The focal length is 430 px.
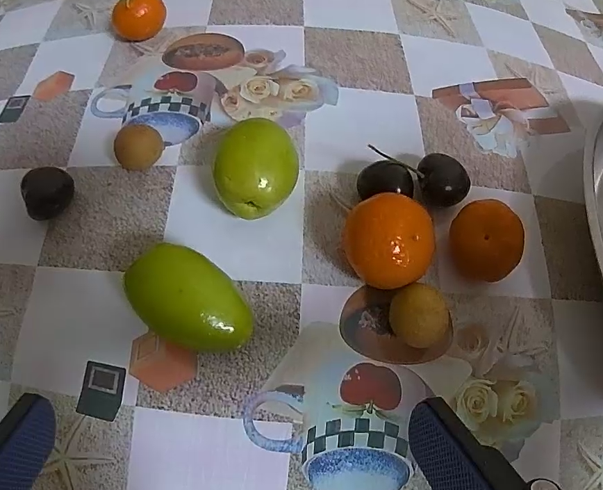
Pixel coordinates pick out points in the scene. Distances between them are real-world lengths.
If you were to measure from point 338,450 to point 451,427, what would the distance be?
0.275 feet

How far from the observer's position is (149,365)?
171 mm

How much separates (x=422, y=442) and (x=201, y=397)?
0.100 metres

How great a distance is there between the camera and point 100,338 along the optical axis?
175 millimetres

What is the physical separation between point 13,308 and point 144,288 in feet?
0.288

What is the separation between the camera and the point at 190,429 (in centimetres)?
16.0

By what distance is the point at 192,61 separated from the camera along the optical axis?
9.82 inches

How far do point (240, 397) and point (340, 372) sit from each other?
0.044m

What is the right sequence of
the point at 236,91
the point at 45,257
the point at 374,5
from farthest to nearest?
1. the point at 374,5
2. the point at 236,91
3. the point at 45,257

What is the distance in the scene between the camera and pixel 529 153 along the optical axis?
0.772 ft

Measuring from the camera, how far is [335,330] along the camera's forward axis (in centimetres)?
18.4

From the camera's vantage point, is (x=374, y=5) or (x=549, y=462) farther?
(x=374, y=5)

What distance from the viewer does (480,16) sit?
0.957 feet

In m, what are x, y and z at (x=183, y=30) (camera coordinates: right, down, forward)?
(-0.076, -0.151, 0.263)

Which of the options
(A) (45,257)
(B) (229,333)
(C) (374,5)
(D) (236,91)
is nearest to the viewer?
(B) (229,333)

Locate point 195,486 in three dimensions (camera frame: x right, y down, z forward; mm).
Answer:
(-40, 99, 151)

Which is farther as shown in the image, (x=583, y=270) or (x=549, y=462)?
(x=583, y=270)

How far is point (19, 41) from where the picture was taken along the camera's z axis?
263 millimetres

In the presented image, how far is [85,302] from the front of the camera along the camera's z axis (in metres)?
0.181

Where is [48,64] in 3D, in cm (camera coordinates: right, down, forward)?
(-17.6, -13.5, 24.9)

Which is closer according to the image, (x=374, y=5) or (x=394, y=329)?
(x=394, y=329)

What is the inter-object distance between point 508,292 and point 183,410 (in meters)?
0.164

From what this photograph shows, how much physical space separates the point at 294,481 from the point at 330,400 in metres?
0.037
